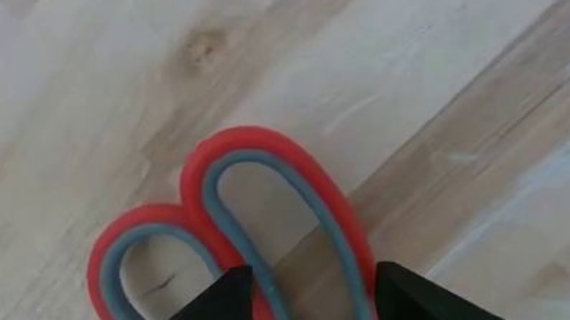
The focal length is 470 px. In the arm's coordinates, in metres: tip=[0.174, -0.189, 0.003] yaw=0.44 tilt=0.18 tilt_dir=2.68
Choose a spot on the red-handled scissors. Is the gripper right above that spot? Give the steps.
Red-handled scissors: at (264, 264)
Spot straight below the gripper: (312, 255)
Offset right in the image ≈ -0.012 m
Offset up in the image ≈ -0.003 m
Image right, in the arm's axes = (cos(yaw), sin(yaw)) = (cos(0.44), sin(0.44)) = (0.905, 0.426)
Image up, in the arm's axes = (-sin(yaw), cos(yaw)) = (-0.426, 0.905)
Move = offset right × image right + offset up × image up = -0.012 × (0.905, 0.426) + (-0.003) × (-0.426, 0.905) = (-0.010, -0.008) m
Goal = tip + move = (0.174, -0.189) + (-0.010, -0.008) = (0.164, -0.197) m
Distance to move = √((-0.010)² + (-0.008)²) = 0.013 m
Lined up (within 0.02 m)? 0.013 < 0.02, so yes
